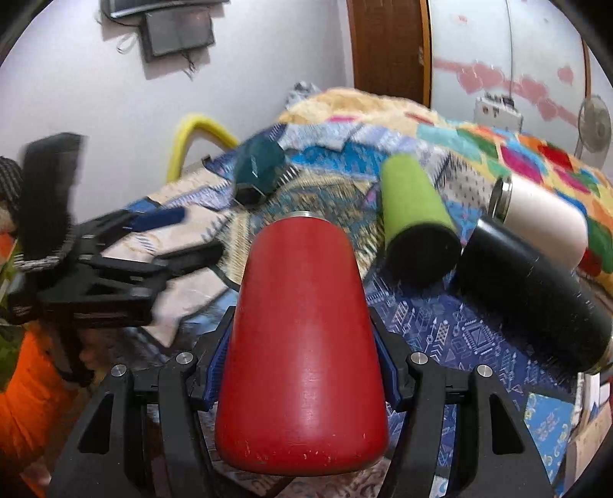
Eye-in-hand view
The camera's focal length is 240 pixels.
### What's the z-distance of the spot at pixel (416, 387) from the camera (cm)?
6.1

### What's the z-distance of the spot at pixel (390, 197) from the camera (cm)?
21.2

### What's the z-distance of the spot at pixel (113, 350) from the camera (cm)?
16.4

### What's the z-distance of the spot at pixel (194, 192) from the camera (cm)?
54.2

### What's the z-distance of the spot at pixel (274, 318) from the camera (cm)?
8.3

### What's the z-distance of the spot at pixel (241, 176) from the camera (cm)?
28.0

